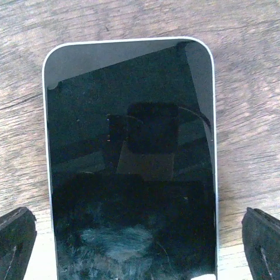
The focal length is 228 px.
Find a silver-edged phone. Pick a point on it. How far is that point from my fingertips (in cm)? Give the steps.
Where the fingertips would meet: at (138, 222), depth ≈ 9.5 cm
Silver-edged phone: at (130, 175), depth ≈ 9.7 cm
Ahead = object depth - fingertip depth = 9.7 - 9.5 = 0.2 cm
Right of the fingertips ≈ -0.3 cm
Down from the fingertips ≈ -1.9 cm
Distance = √(ahead² + right² + down²) = √(0.2² + (-0.3)² + (-1.9)²) = 1.9 cm
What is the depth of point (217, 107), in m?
0.101
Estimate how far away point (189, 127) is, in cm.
9.6
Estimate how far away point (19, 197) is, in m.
0.108
